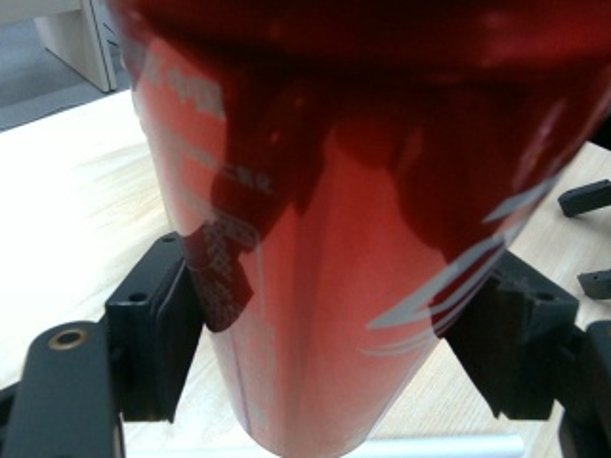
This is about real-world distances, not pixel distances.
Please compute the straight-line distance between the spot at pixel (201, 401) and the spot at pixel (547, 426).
20.8 cm
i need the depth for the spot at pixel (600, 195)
36.6 cm
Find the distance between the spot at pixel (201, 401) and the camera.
23.7 cm
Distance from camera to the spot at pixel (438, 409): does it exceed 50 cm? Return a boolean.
False
